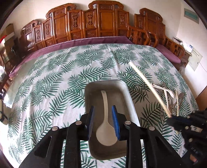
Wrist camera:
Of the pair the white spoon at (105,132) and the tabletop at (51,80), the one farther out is the tabletop.
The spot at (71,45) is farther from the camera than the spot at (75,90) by 53.8 centimeters.
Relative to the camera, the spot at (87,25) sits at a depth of 87.2 centimeters.
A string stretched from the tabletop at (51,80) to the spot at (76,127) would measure 33.1 centimeters.
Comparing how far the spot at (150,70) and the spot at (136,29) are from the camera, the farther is the spot at (136,29).
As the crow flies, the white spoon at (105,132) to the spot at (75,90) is 18.4 centimeters.
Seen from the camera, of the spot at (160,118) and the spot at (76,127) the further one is the spot at (160,118).
